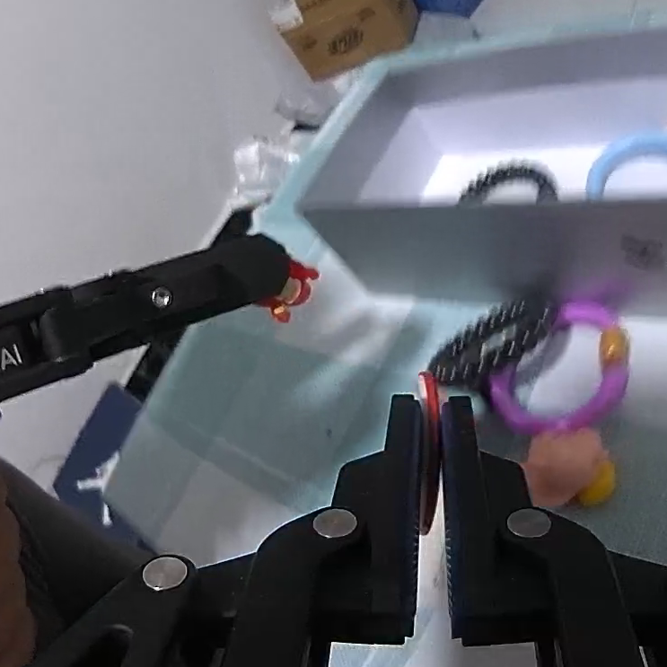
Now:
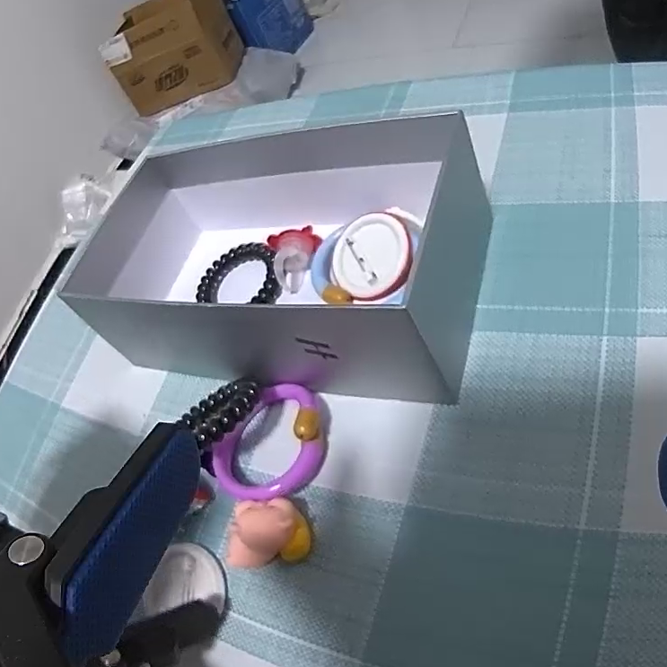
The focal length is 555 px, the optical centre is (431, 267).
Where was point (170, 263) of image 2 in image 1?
[412, 184]
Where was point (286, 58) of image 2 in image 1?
[462, 23]
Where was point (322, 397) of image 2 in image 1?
[620, 317]
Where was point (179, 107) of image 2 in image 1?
[354, 69]
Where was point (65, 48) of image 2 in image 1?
[231, 13]
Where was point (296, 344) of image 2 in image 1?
[617, 246]
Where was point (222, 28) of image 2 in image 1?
out of view
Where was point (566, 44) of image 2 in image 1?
out of view
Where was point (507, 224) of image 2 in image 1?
out of view
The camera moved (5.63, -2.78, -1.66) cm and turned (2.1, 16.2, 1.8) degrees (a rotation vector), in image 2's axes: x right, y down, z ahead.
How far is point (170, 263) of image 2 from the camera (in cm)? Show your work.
In image 1: (412, 184)
Lens distortion: too large to triangulate
Depth ≈ 28.9 cm
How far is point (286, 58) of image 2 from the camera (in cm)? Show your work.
In image 1: (462, 23)
Lens distortion: too large to triangulate
Depth ≈ 122.1 cm
